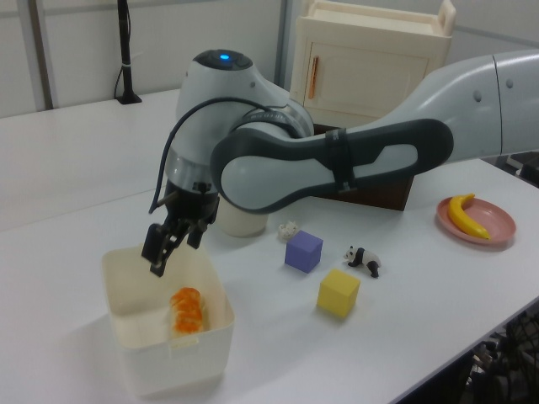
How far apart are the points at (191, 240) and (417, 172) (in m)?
0.431
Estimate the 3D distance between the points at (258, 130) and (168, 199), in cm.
21.6
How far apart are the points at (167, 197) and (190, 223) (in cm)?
6.5
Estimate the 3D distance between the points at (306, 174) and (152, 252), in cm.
30.8
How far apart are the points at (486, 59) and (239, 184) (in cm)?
28.8
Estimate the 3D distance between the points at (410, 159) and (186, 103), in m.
0.272
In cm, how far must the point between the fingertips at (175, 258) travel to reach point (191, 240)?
4.4
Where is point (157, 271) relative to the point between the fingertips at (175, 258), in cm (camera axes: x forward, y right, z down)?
-5.4, -1.8, 1.3
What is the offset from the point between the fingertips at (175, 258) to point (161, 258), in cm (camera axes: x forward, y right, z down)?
-7.1, -0.8, -0.8
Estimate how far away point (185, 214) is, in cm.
71.3
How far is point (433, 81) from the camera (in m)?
0.542
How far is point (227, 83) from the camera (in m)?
0.593
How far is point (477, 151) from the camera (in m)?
0.540
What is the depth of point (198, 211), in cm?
71.4
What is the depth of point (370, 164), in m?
0.526
